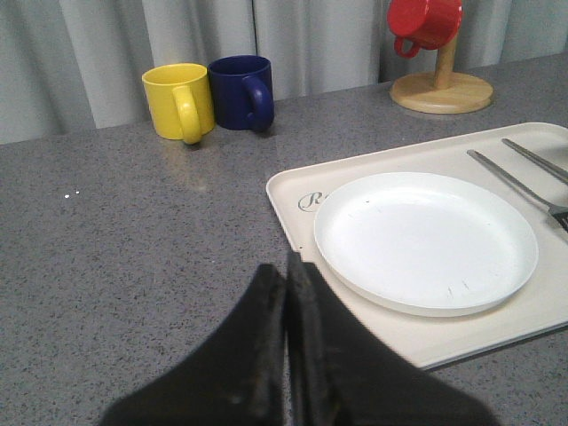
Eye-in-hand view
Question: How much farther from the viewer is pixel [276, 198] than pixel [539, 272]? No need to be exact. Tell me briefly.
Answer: The difference in camera distance, pixel [276, 198] minus pixel [539, 272], is 4 inches.

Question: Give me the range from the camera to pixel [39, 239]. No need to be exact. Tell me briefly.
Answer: In camera coordinates, pixel [39, 239] has a depth of 17 inches.

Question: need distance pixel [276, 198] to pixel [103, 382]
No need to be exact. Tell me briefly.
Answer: The 3D distance between pixel [276, 198] and pixel [103, 382] comes to 9 inches.

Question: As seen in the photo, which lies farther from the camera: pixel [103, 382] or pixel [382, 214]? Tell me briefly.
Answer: Of pixel [103, 382] and pixel [382, 214], the one sitting further away is pixel [382, 214].

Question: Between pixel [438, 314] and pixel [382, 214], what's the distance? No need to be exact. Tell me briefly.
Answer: In the real scene, pixel [438, 314] and pixel [382, 214] are separated by 5 inches, point to point.

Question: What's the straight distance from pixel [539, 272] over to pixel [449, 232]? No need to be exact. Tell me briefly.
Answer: Pixel [539, 272] and pixel [449, 232] are 3 inches apart.

